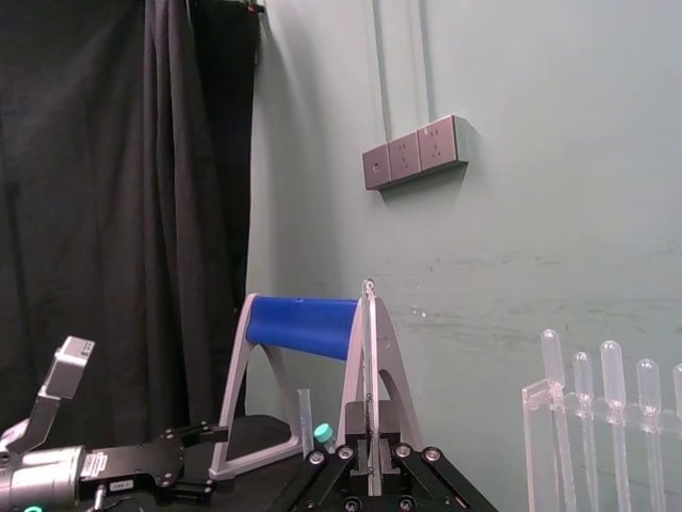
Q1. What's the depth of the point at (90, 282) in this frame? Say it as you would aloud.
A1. One thousand one hundred sixty-three millimetres.

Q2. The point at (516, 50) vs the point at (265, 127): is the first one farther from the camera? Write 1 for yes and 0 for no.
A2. 0

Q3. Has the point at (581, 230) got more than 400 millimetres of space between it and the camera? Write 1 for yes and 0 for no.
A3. 1

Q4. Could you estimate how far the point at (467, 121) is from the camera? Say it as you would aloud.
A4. Seven hundred eighty-four millimetres.

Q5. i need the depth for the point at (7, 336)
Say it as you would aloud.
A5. One thousand eighty-four millimetres.

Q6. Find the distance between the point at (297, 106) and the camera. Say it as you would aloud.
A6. One thousand two hundred fifty-one millimetres.

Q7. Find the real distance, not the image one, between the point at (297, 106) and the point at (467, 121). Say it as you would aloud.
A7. Six hundred thirty millimetres.

